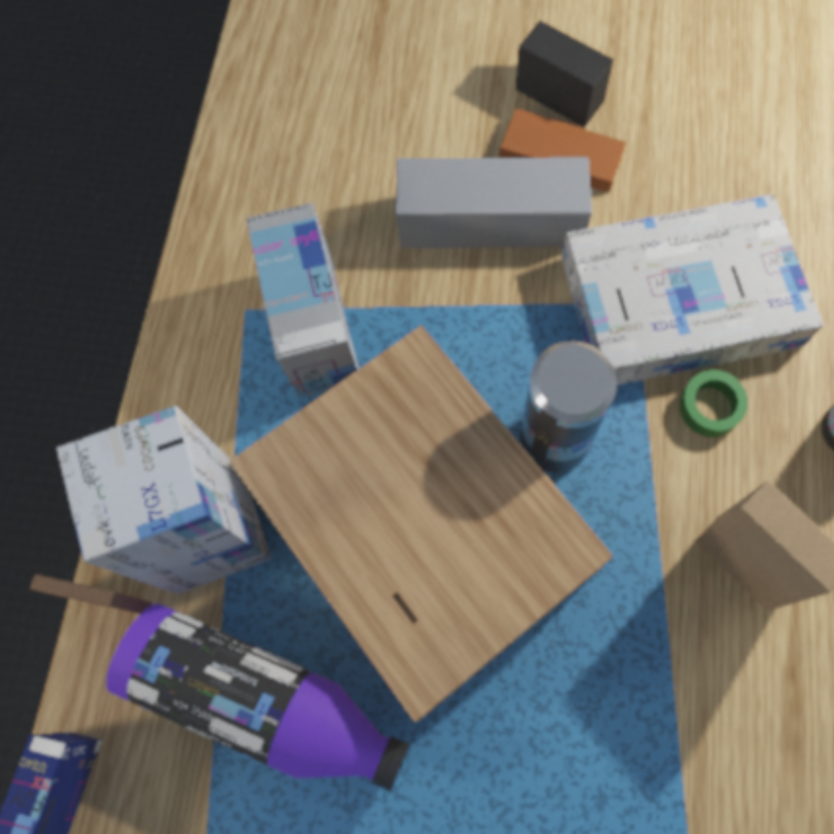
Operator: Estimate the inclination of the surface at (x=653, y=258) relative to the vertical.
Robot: 90°
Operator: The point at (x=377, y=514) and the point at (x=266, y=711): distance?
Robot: 13 cm
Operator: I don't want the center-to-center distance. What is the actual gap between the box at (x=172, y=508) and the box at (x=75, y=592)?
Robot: 2 cm
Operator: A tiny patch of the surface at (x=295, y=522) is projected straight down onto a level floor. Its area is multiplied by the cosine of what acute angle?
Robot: 0°
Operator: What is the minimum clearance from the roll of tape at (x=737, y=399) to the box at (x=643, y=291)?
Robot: 1 cm
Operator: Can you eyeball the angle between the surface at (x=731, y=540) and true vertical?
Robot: 0°
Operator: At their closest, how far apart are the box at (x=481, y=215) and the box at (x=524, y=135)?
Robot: 1 cm
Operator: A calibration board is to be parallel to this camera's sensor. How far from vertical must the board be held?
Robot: 72°
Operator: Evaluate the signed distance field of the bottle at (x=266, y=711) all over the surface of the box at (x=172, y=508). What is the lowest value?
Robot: 1 cm
